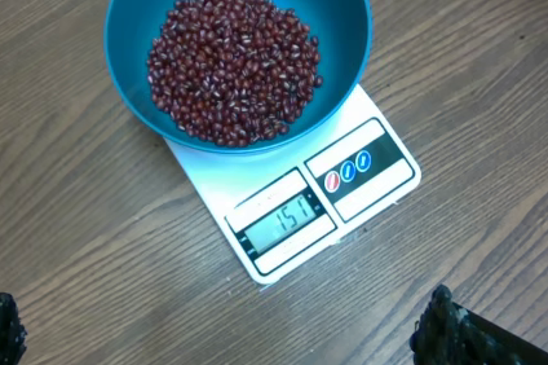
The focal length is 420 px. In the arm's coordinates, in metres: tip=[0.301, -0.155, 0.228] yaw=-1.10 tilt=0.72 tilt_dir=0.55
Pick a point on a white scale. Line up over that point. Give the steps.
White scale: pixel (290, 196)
Spot straight below the gripper: (246, 293)
Gap right in the picture ≈ 0.034 m
Gap up in the picture ≈ 0.071 m
Picture right, in the arm's axes = (cos(yaw), sin(yaw)) = (cos(-1.10), sin(-1.10)) = (0.454, -0.891)
Picture up, in the arm's axes = (-sin(yaw), cos(yaw)) = (0.891, 0.454)
Move = gap right · picture right + gap up · picture up = 0.034 · (0.454, -0.891) + 0.071 · (0.891, 0.454) = (0.079, 0.002) m
Target = tip + move = (0.301, -0.155) + (0.079, 0.002) = (0.380, -0.153) m
Distance to move = √(0.079² + 0.002²) = 0.079 m
Lined up before moving (within 0.02 m)? 0.079 ≥ 0.02, so no
